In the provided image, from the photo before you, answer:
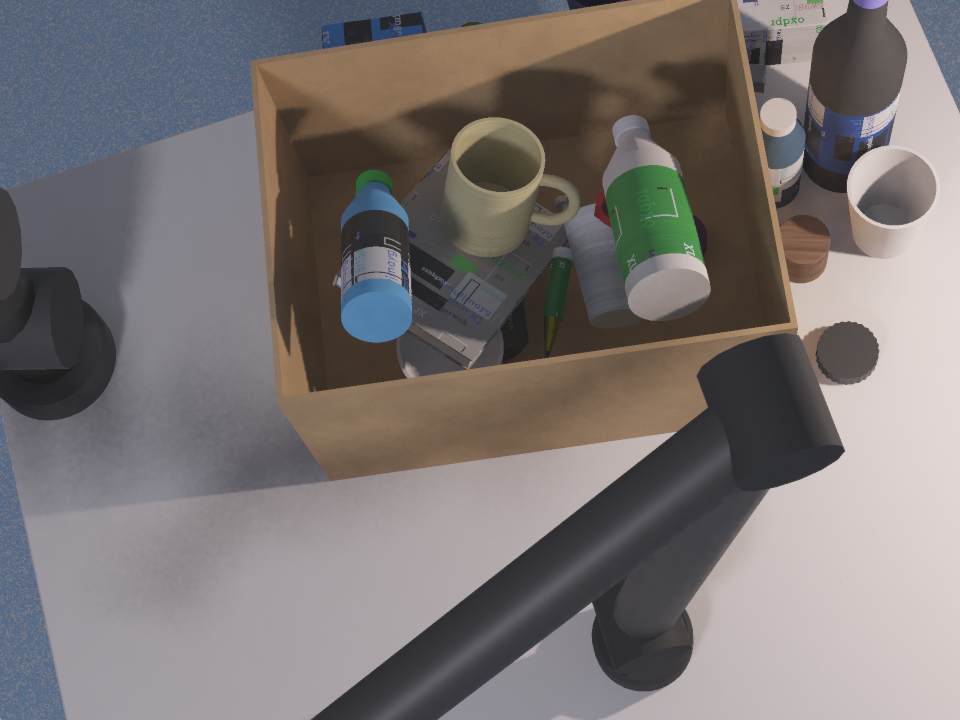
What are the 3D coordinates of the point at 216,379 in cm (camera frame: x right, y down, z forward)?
(-23.8, 1.8, 166.4)

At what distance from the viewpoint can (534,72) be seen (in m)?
1.580

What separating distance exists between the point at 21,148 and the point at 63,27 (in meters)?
0.194

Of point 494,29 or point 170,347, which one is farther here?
point 170,347

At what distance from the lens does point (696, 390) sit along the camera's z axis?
149.9cm

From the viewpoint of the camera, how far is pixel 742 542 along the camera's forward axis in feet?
5.119

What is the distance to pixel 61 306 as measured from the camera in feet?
5.128

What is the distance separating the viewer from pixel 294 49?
8.461 ft

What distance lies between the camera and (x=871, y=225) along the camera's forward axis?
5.083 feet

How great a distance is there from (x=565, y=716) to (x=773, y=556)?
0.221 metres

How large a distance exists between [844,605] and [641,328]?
0.299 meters

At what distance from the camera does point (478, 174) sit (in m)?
1.570

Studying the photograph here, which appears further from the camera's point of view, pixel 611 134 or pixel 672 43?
pixel 611 134

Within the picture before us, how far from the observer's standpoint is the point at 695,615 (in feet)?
5.066

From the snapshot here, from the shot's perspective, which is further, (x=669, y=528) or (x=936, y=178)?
(x=936, y=178)

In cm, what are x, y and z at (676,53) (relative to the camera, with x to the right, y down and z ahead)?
(16.8, -26.2, 157.7)

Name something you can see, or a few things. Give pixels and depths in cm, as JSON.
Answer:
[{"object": "bottle", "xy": [375, 262], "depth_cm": 143.0}, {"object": "cup", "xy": [890, 199], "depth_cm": 163.5}]

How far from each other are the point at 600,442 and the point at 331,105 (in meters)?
0.374
